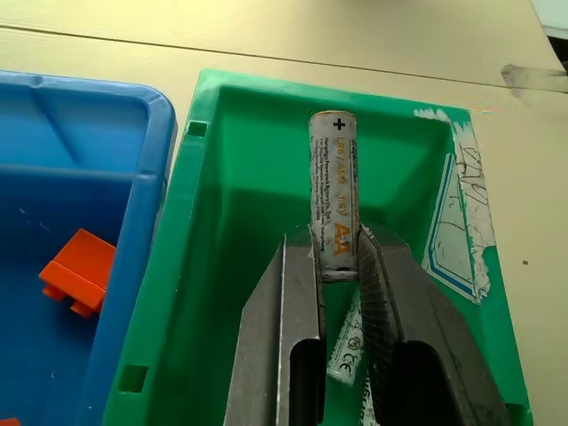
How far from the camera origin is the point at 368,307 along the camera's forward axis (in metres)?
0.07

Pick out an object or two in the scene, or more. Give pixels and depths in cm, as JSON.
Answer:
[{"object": "silver battery", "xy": [333, 209], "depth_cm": 9.4}]

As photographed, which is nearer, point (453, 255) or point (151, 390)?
point (151, 390)

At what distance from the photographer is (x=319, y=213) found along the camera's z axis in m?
0.10

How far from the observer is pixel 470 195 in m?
0.14

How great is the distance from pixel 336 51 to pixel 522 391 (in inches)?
10.17

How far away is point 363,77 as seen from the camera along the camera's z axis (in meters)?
0.27

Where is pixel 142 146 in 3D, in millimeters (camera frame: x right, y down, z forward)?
(-56, -27, 143)

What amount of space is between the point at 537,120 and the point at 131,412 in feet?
1.13

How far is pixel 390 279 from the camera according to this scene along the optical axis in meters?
0.07

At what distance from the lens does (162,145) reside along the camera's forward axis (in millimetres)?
145

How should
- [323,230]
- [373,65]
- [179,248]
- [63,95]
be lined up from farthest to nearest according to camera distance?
[373,65] > [63,95] > [179,248] > [323,230]

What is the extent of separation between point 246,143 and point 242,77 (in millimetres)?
31

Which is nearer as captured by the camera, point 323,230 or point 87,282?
point 323,230

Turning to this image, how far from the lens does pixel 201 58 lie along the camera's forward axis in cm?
26.1

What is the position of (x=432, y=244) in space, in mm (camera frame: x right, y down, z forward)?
(67, 14, 153)

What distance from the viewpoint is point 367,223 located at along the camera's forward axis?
0.09 meters

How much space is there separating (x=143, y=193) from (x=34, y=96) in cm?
7.0
